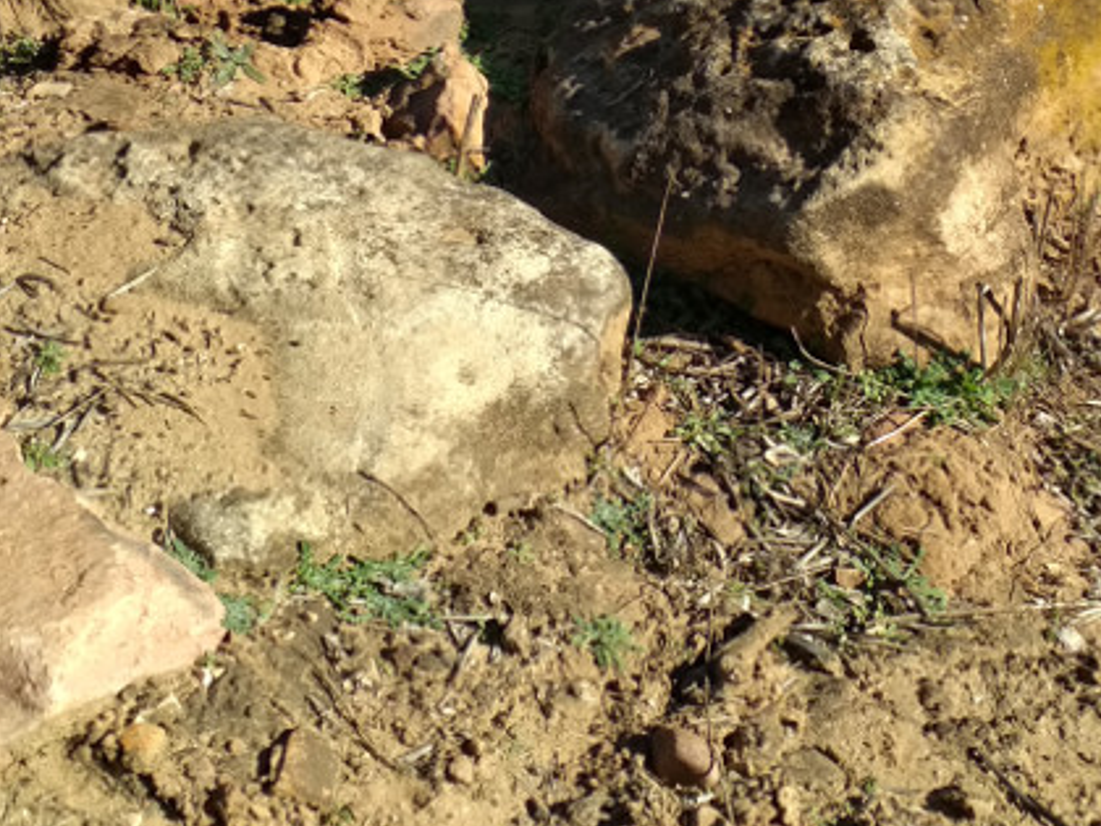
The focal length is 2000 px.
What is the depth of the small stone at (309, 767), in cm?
269.3
